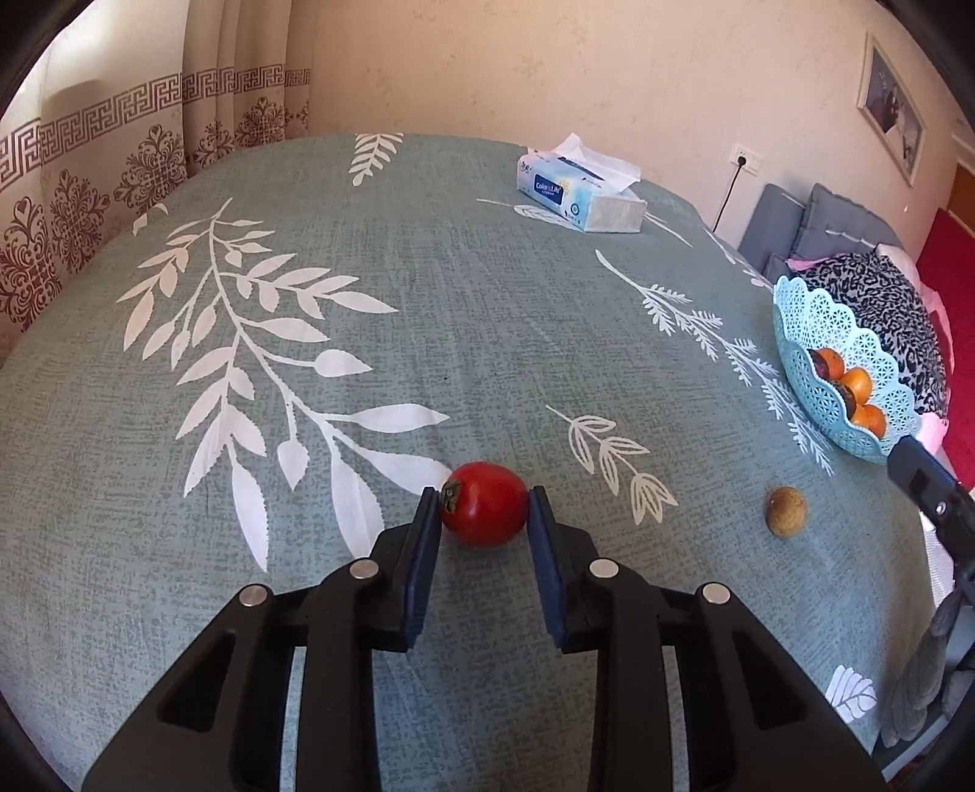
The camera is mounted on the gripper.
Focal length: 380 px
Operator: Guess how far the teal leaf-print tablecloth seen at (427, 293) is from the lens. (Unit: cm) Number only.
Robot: 23
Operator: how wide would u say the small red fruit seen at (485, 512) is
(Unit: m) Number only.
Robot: 0.03
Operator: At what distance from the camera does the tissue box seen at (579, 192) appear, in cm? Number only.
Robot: 31
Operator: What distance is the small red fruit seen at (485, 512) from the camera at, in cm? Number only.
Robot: 11
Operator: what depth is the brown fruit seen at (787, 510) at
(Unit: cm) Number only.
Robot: 14
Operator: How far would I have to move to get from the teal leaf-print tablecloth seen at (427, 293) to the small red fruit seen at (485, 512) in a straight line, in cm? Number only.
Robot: 16
